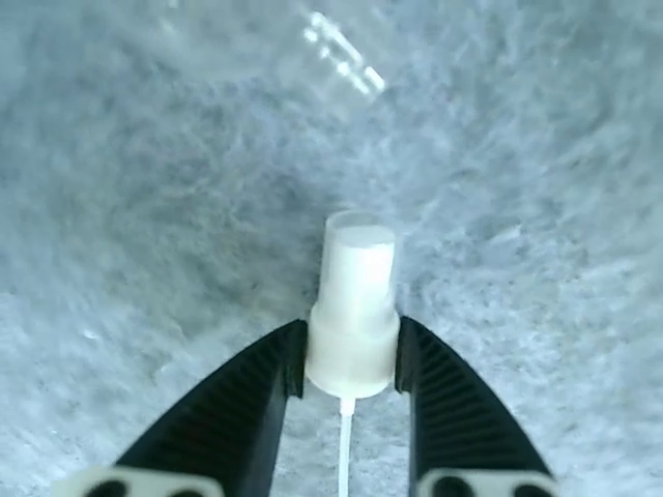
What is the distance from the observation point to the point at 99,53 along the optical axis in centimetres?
10.4

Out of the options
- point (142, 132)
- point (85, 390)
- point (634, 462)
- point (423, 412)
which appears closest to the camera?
point (423, 412)

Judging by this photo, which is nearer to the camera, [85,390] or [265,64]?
[265,64]

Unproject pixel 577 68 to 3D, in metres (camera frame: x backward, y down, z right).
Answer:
(-0.090, -0.035, 0.045)

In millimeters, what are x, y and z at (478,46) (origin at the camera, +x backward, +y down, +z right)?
(-91, -39, 26)

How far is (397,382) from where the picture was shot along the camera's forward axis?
118 mm

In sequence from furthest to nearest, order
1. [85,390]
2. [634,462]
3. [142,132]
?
[85,390], [634,462], [142,132]

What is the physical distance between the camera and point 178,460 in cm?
7.4

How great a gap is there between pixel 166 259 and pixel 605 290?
0.11 m

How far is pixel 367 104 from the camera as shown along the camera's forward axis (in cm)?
10.0

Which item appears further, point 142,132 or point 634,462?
point 634,462

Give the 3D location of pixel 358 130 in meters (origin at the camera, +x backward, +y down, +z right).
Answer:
(-0.103, -0.026, 0.003)

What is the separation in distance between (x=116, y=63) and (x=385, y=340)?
88 millimetres

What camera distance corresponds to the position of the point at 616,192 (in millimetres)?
100

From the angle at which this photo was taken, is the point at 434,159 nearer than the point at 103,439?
Yes

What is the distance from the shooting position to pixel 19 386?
16.7 cm

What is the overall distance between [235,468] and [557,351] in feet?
0.28

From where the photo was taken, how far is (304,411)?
14.8 cm

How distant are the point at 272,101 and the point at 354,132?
0.02 m

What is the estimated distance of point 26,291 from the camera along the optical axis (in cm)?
14.4

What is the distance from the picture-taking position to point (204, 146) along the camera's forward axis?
4.34 inches

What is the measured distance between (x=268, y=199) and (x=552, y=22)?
7.0 centimetres
